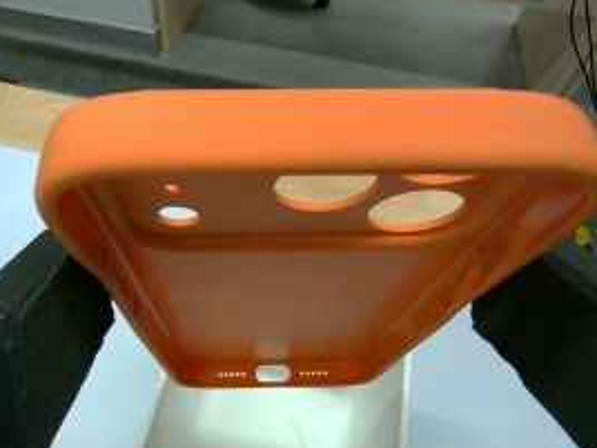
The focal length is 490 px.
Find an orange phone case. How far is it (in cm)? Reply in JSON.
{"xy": [312, 237], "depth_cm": 8.0}
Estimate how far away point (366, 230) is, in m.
0.078
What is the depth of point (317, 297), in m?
0.101
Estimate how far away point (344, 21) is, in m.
1.696
